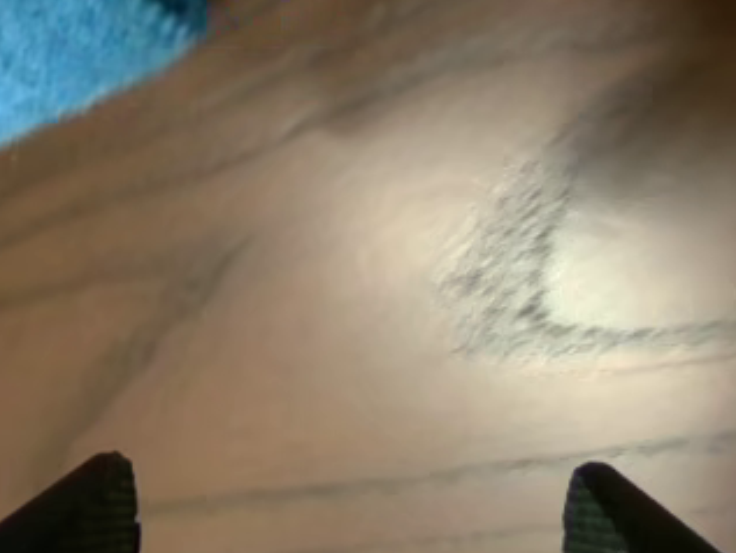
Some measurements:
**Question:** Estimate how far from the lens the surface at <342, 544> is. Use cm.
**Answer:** Close to 17.8 cm.

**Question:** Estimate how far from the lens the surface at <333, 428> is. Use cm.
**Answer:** Close to 15.8 cm.

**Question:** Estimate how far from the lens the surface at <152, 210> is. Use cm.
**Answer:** Close to 14.0 cm.

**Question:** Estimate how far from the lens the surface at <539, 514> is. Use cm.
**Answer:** Close to 15.6 cm.

